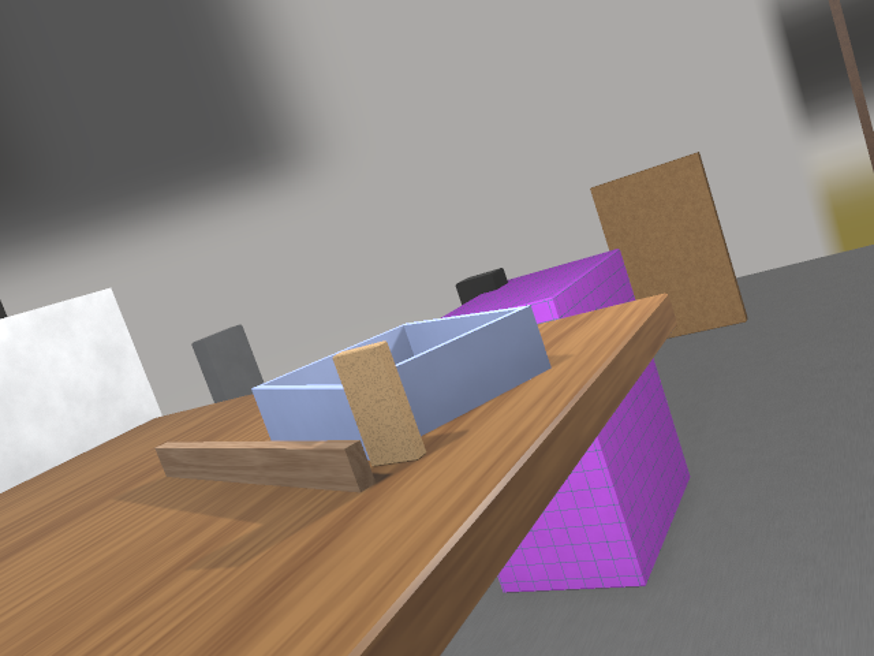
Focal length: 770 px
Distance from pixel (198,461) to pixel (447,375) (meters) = 0.195
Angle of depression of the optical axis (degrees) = 7
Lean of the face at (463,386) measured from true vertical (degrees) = 0
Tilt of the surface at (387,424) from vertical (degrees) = 0
